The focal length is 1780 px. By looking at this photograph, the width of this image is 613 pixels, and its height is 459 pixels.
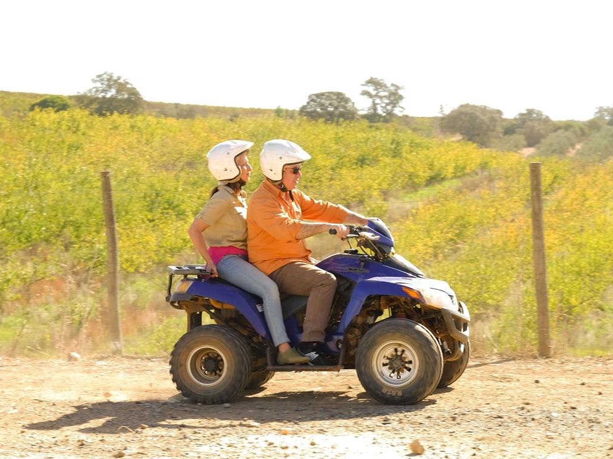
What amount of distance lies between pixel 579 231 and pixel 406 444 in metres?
16.2

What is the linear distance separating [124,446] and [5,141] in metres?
41.9

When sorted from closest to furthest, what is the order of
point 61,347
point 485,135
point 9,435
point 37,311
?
1. point 9,435
2. point 61,347
3. point 37,311
4. point 485,135

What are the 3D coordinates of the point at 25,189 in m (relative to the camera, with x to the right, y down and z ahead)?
(-6.07, -0.86, 38.35)

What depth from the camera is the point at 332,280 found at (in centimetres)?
1449

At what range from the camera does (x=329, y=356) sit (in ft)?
49.4

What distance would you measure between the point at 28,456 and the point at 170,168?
35.8 m

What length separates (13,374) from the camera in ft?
62.2

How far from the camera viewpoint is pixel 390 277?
47.7 ft

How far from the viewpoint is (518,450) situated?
38.4 ft

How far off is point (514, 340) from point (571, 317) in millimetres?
2135

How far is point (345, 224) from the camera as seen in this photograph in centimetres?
1537

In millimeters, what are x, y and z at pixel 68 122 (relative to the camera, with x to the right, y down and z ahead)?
(-8147, -3666, 60879)

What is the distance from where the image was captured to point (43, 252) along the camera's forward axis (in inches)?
1230

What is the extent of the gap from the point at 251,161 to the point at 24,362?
84.2 feet

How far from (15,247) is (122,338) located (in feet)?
29.8

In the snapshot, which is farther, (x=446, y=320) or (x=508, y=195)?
(x=508, y=195)

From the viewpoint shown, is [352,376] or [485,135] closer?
[352,376]

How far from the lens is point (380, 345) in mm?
14288

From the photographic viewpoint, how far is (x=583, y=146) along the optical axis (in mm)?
68188

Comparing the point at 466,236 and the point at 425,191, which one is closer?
the point at 466,236

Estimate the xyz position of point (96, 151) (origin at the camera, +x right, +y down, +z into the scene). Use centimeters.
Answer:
(-594, -221, 5025)

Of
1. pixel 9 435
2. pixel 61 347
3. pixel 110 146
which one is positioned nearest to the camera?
pixel 9 435
